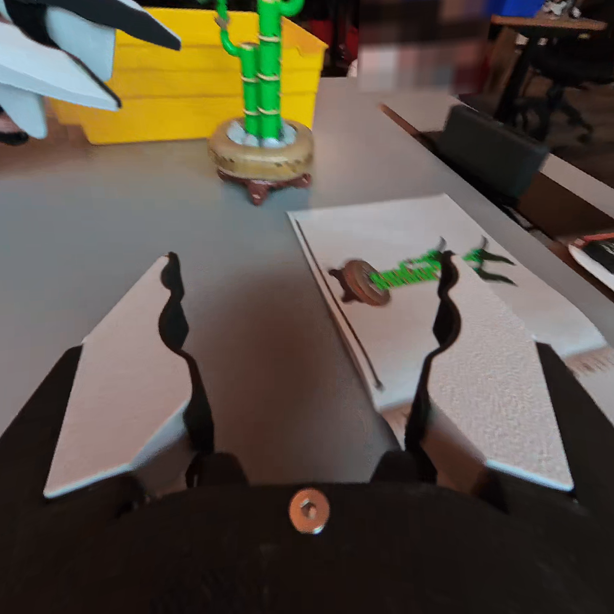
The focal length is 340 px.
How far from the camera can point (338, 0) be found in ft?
8.06

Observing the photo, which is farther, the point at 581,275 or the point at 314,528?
the point at 581,275

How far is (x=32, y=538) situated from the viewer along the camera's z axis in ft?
0.18

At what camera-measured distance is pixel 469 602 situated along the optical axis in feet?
0.15

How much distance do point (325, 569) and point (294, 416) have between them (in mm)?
143

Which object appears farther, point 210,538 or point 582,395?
point 582,395

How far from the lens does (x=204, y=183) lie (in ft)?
1.11

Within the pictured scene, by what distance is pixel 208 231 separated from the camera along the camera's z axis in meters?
0.29

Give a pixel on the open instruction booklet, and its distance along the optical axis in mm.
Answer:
[414, 290], 255 mm

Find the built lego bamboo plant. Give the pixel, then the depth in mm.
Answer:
[266,54], 241 mm

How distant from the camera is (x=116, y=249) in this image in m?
0.27

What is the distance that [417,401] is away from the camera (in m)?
0.08

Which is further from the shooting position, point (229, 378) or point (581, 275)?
point (581, 275)

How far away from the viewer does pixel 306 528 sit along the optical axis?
5.6cm

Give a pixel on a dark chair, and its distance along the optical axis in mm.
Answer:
(493, 150), 350 mm

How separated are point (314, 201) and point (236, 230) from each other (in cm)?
8.7

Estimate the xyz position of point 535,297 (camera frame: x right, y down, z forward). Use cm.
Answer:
(17.5, -0.9, 25.5)

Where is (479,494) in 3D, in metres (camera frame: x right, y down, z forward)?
(0.032, 0.034, 0.066)

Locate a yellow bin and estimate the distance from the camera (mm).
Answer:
(191, 89), 357 mm

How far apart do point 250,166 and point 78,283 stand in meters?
0.16

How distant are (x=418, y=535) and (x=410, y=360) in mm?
167
